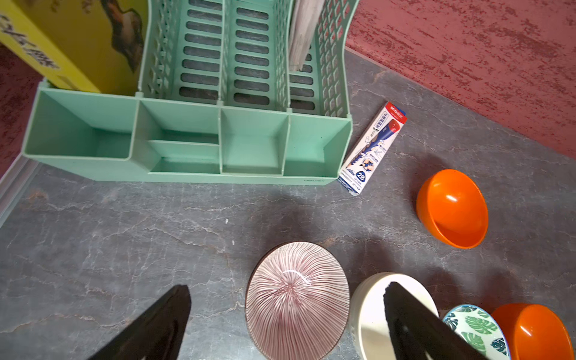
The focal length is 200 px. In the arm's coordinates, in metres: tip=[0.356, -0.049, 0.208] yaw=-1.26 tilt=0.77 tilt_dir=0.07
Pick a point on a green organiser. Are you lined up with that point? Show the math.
Green organiser: at (223, 118)
Going straight down, the gripper lands at: (259, 263)
Error right in the picture ~ -0.048 m
Error up in the picture ~ 0.149 m
Picture right, in the arm's axes = (cos(yaw), sin(yaw)) = (cos(-1.26), sin(-1.26)) = (0.306, -0.952)
Picture up, in the arm's axes = (-sin(yaw), cos(yaw)) = (0.952, 0.306)
Move = error right * picture right + error up * picture up = -0.048 * (0.306, -0.952) + 0.149 * (0.952, 0.306) = (0.127, 0.091) m
Target = tip + move = (0.356, -0.049) + (0.127, 0.091) = (0.483, 0.042) m
Distance to move = sqrt(0.127**2 + 0.091**2) = 0.156 m
Lined up (within 0.02 m)? 0.156 >= 0.02, so no
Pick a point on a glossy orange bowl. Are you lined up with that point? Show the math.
Glossy orange bowl: at (451, 204)
Going straight down, the gripper lands at: (259, 263)
Error right in the picture ~ 0.329 m
Error up in the picture ~ 0.076 m
Picture right, in the arm's axes = (cos(yaw), sin(yaw)) = (cos(-1.26), sin(-1.26)) = (0.306, -0.952)
Picture up, in the arm's axes = (-sin(yaw), cos(yaw)) = (0.952, 0.306)
Move = error right * picture right + error up * picture up = 0.329 * (0.306, -0.952) + 0.076 * (0.952, 0.306) = (0.173, -0.290) m
Target = tip + move = (0.356, -0.049) + (0.173, -0.290) = (0.529, -0.339) m
Distance to move = sqrt(0.173**2 + (-0.290)**2) = 0.338 m
Lined up (within 0.02 m)? 0.338 >= 0.02, so no
